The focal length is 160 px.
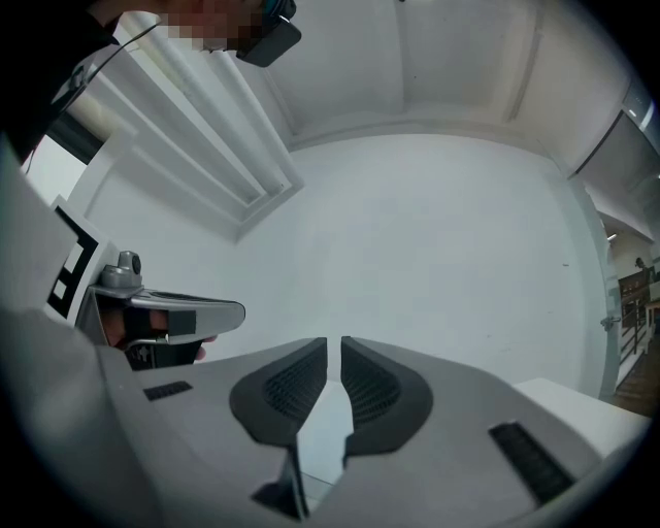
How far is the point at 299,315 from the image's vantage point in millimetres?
742

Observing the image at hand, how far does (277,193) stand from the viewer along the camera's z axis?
1.010 metres

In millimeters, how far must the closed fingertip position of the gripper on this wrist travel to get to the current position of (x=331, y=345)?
643

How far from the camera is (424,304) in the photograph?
591mm

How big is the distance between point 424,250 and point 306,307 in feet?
2.028

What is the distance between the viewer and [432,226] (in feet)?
2.170

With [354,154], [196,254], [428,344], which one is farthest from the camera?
[354,154]

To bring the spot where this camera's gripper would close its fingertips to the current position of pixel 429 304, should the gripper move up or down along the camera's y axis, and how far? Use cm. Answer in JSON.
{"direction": "down", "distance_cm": 13.4}

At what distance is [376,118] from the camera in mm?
1123

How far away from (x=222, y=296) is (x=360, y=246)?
3.100 feet

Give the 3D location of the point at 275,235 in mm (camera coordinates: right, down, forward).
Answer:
(-336, -152, 915)

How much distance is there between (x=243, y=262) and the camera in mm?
933

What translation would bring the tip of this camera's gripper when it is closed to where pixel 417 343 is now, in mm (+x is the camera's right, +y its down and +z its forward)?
(366, 295, 451)

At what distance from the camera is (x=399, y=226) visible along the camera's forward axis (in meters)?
0.712

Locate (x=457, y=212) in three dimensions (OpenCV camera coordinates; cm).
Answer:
(62.8, -23.7, 63.4)

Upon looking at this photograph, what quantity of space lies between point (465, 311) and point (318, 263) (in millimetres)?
717

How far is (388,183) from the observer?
791 mm

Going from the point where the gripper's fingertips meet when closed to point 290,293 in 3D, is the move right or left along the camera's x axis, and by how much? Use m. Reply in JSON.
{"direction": "left", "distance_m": 0.204}

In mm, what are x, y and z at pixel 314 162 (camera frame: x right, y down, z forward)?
(-121, -702, 1004)

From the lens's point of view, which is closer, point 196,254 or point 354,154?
point 196,254

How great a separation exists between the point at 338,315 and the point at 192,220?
0.968 meters

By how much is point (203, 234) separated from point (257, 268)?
403 millimetres

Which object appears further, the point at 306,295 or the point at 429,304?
the point at 306,295

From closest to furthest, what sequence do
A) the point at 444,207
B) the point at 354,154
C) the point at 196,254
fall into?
the point at 444,207
the point at 196,254
the point at 354,154

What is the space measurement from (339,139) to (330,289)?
125.7 centimetres

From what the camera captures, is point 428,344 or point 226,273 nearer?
point 428,344

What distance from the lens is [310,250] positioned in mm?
819
